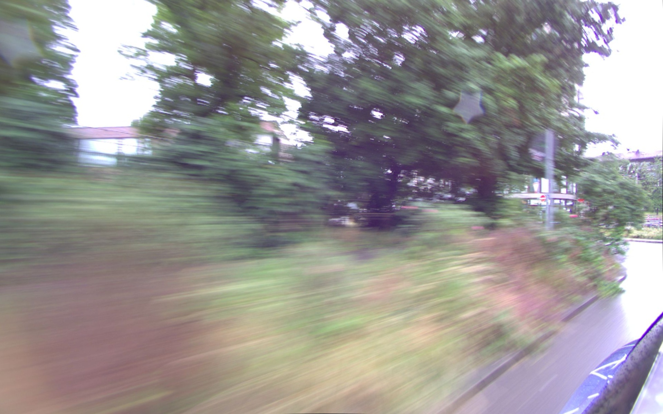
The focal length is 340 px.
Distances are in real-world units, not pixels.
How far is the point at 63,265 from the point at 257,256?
120 inches

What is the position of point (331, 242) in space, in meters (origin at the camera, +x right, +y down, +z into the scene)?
(0.10, 0.85, 7.74)

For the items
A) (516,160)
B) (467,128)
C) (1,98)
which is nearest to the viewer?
(1,98)

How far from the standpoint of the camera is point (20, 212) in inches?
192

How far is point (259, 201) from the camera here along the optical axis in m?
6.84

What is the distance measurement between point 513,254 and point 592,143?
311 inches

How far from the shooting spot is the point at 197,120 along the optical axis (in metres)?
6.44

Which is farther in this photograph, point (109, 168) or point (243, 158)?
point (243, 158)

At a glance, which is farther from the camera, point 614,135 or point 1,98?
point 614,135

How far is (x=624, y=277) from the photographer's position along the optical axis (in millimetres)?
6838

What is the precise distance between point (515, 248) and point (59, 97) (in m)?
7.50

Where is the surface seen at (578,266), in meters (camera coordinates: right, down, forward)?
(4.61, 1.12, 6.29)

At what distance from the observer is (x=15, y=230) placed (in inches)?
62.3

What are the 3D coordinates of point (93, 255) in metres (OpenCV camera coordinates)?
(-3.70, 0.80, 5.42)

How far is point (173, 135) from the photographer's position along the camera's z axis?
6215 millimetres

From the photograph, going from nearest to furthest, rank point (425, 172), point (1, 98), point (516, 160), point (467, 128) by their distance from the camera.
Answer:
point (1, 98) → point (467, 128) → point (516, 160) → point (425, 172)

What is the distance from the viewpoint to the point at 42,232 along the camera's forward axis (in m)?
5.07

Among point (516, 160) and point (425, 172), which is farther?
point (425, 172)

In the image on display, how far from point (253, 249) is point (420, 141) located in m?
4.59

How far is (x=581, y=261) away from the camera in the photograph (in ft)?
21.0

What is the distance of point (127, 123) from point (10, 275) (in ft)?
30.5

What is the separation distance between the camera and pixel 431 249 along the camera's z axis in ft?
17.3

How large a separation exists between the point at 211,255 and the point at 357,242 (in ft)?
11.7
